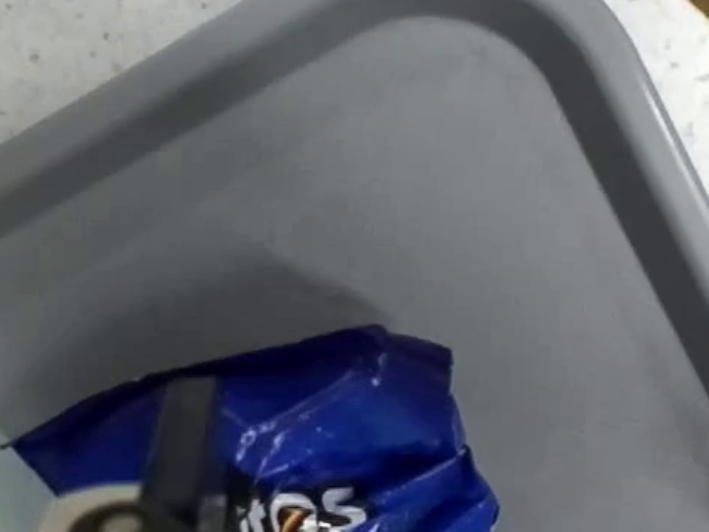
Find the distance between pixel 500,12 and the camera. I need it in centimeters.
28
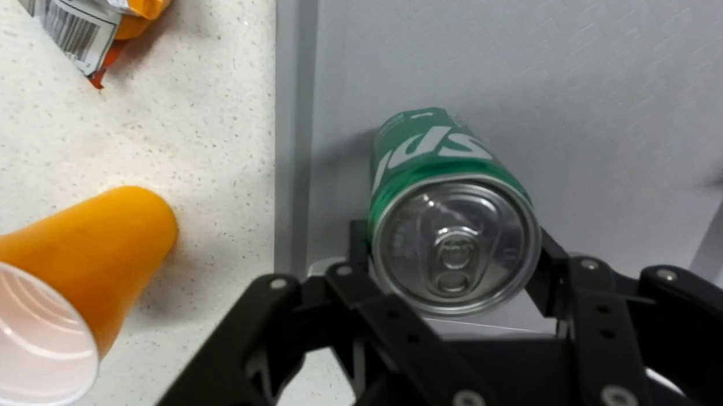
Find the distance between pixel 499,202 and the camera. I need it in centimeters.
13
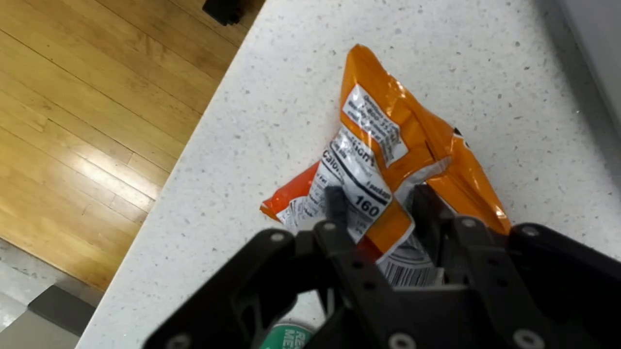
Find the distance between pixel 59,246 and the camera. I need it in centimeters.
132
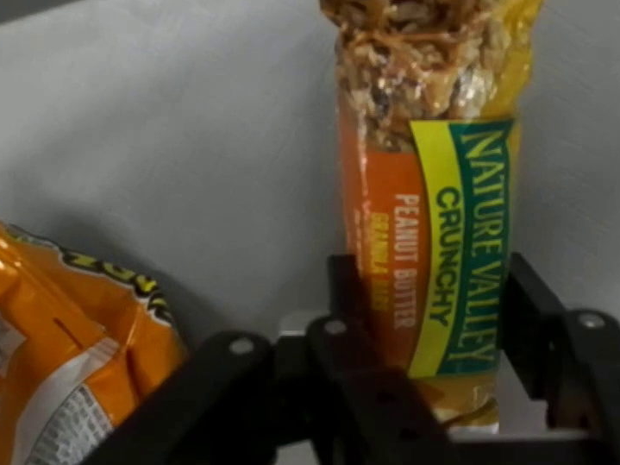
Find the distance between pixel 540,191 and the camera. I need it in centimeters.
19
